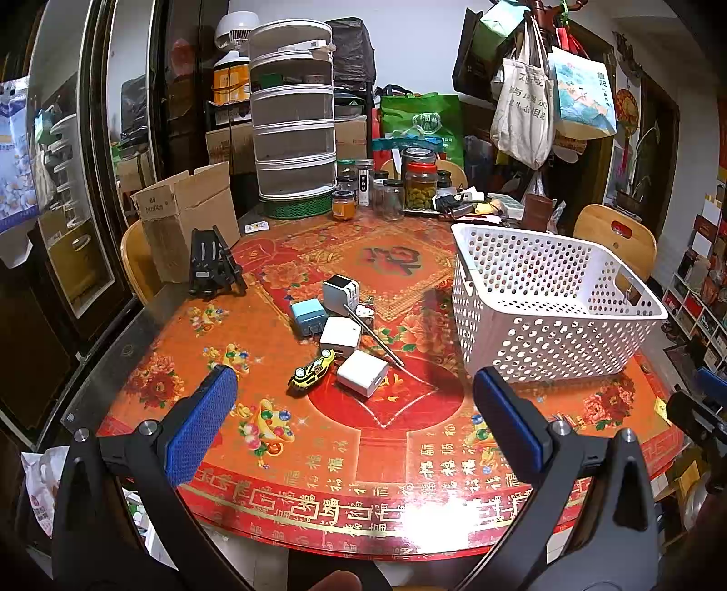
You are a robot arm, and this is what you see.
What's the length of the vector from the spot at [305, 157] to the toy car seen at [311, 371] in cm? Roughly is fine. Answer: About 60 cm.
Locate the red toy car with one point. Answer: Can't see any red toy car.
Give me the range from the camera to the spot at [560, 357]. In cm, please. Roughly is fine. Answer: About 25 cm.
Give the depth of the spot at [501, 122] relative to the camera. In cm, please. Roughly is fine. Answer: About 79 cm.
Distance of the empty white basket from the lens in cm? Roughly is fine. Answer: About 22 cm.
